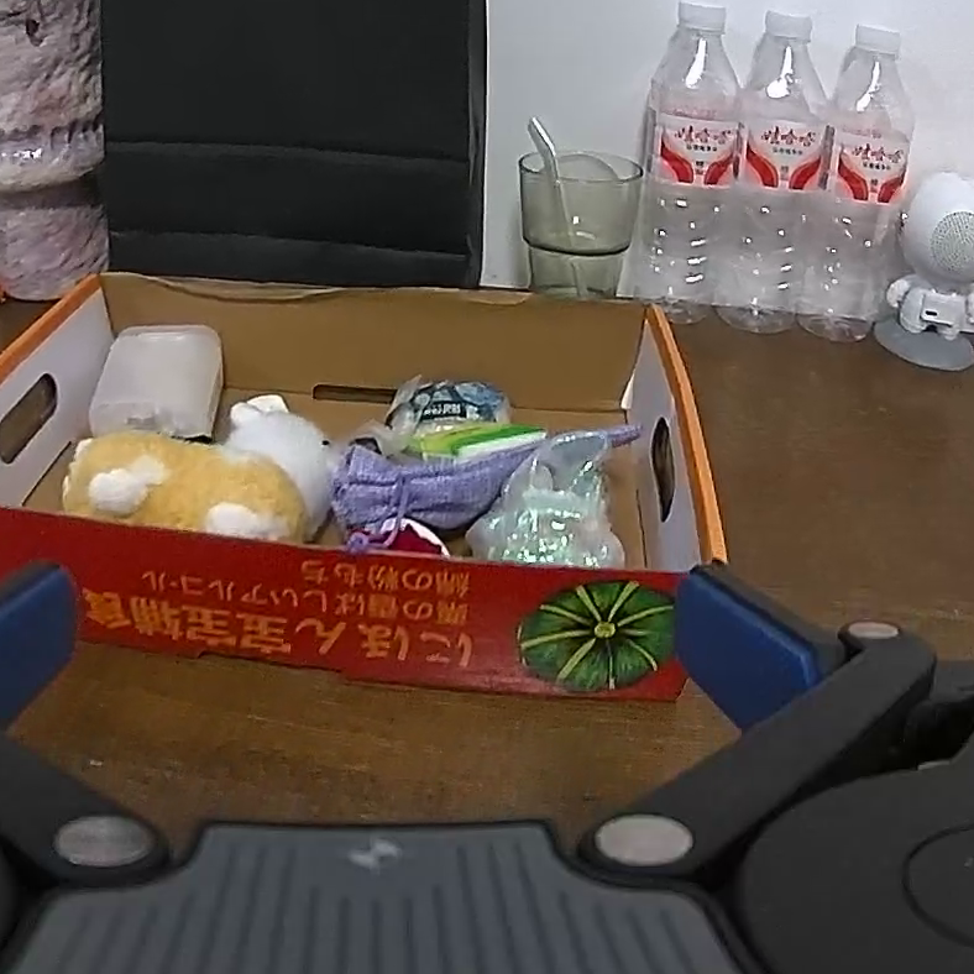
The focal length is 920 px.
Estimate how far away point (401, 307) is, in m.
0.517
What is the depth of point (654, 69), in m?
0.619
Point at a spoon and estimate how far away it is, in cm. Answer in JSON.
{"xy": [548, 148], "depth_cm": 65.8}
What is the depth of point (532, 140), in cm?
66.4
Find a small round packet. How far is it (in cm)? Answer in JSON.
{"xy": [439, 403], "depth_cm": 49.7}
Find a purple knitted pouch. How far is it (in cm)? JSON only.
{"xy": [427, 490], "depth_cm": 38.2}
